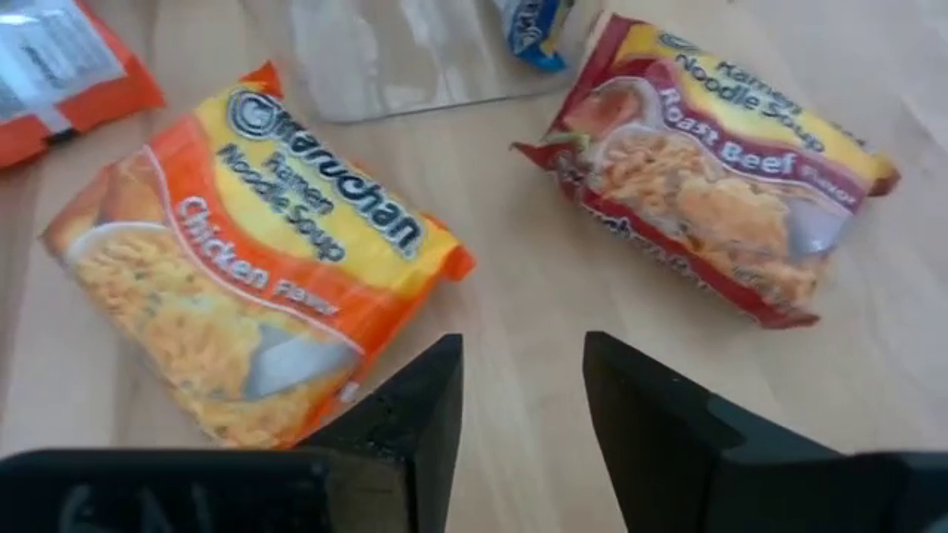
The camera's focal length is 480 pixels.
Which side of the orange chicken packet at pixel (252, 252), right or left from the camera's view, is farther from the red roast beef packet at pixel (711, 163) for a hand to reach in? Left
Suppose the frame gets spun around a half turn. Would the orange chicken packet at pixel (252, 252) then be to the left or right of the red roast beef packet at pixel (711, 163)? Right
